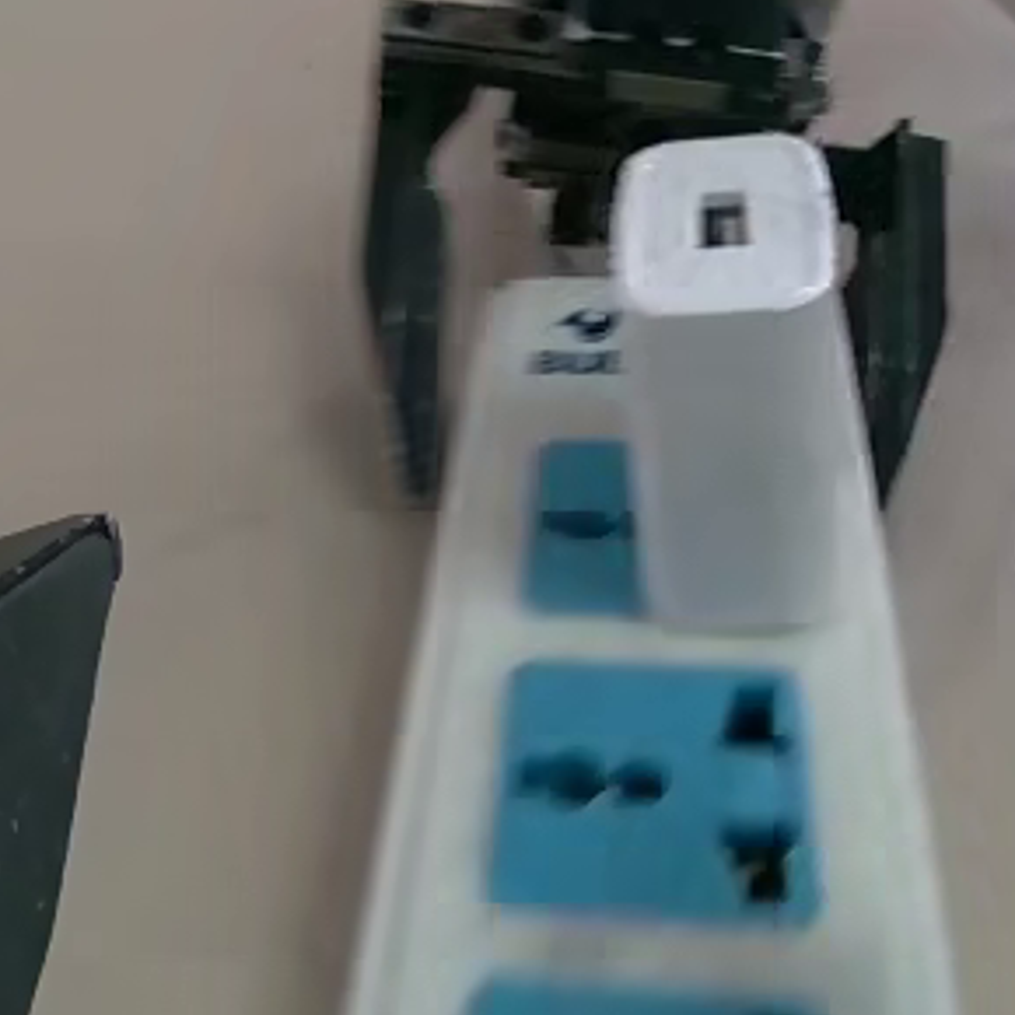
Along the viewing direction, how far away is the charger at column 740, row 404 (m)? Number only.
0.149
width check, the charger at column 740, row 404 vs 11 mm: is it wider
Yep
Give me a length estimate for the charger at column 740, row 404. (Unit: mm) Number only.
58
